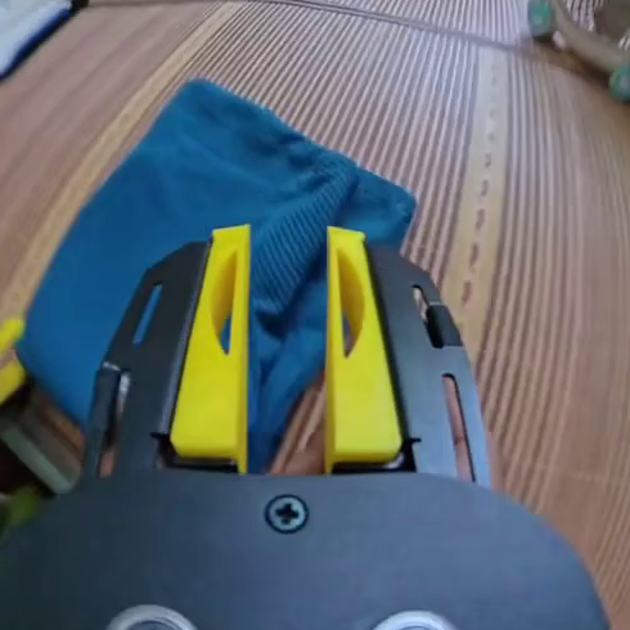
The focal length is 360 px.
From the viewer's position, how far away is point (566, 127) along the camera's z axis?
44.3 cm

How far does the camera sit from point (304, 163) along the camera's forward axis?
0.430 meters

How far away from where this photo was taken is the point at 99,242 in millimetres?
411

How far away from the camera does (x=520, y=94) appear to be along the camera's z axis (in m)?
0.469

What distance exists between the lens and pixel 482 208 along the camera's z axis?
40.7cm

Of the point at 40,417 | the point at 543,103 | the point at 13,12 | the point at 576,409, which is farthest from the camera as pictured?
the point at 13,12

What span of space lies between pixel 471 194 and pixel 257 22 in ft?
1.790

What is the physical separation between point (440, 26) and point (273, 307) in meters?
0.656

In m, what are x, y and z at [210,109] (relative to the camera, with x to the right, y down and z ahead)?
(-0.143, -0.274, 0.422)

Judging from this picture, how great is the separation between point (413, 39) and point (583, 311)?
54.5 cm

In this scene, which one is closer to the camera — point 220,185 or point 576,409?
point 576,409

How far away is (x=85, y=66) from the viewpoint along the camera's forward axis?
0.556 meters

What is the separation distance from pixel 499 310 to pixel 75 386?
0.469 meters

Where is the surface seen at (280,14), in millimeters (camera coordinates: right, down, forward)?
(-62, -598, 557)

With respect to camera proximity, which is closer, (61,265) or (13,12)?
(61,265)

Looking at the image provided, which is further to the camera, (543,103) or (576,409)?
(543,103)

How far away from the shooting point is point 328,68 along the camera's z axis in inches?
19.67

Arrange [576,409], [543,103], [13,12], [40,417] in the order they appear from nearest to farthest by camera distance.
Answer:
[576,409] → [40,417] → [543,103] → [13,12]

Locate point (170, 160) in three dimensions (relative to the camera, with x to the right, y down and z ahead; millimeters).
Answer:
(-193, -200, 422)

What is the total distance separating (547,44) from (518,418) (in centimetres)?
73.1

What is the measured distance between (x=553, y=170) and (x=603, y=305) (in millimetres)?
199

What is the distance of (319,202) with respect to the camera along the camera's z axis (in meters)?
0.394

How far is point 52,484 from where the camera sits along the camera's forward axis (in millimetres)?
367
